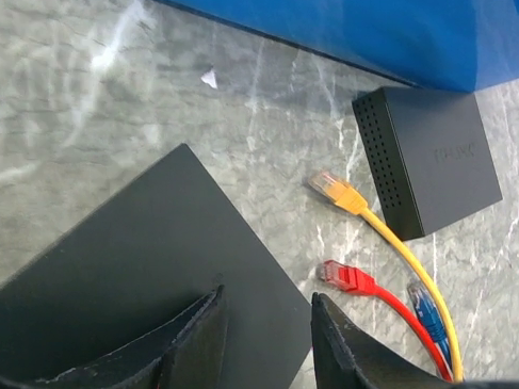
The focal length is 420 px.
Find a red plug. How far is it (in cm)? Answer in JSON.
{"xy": [344, 277], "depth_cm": 22.8}
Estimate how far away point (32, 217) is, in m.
0.14
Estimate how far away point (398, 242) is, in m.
0.27
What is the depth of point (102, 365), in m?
0.08
